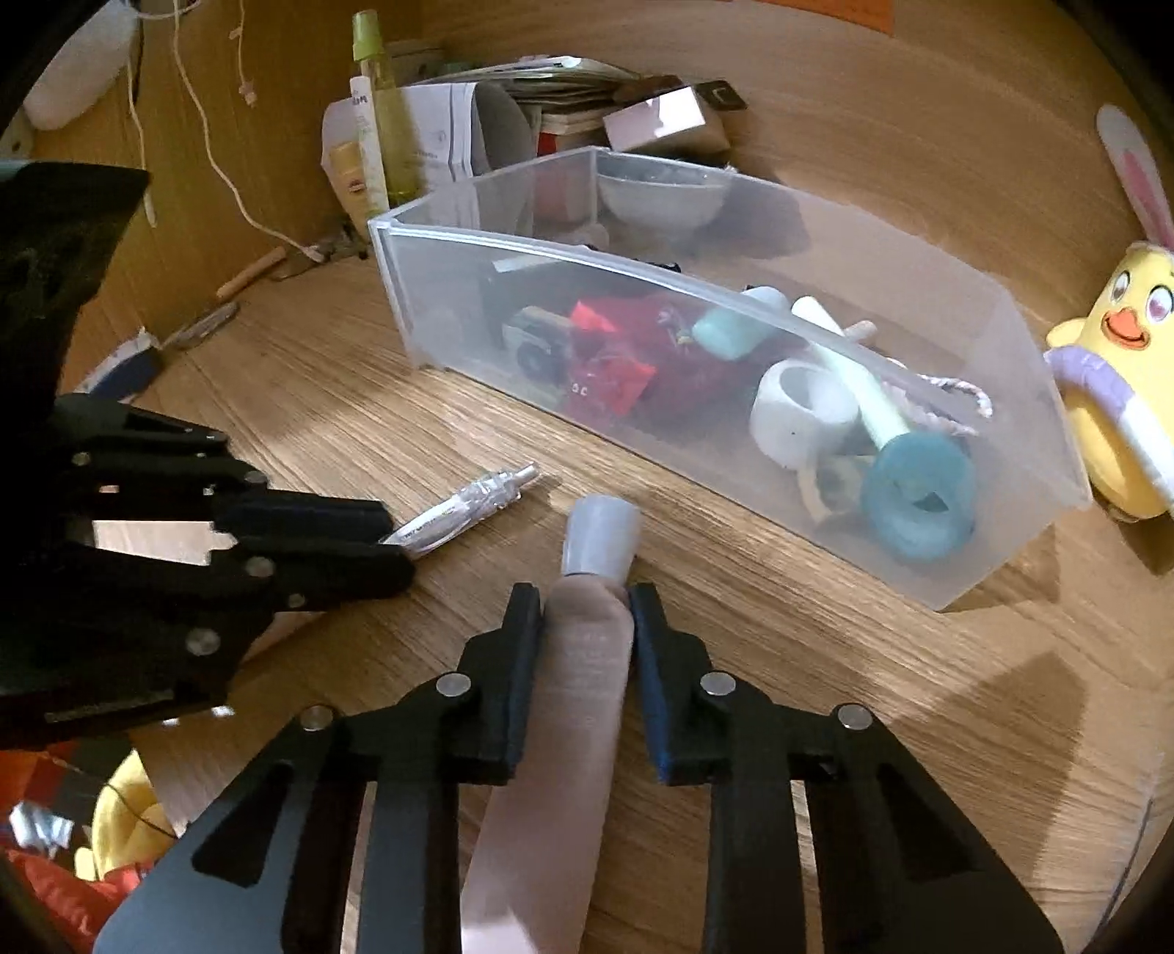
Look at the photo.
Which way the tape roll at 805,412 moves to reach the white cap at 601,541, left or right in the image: left.
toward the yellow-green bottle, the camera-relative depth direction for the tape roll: farther
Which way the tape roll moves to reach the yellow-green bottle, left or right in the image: left.
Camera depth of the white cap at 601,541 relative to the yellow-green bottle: closer.
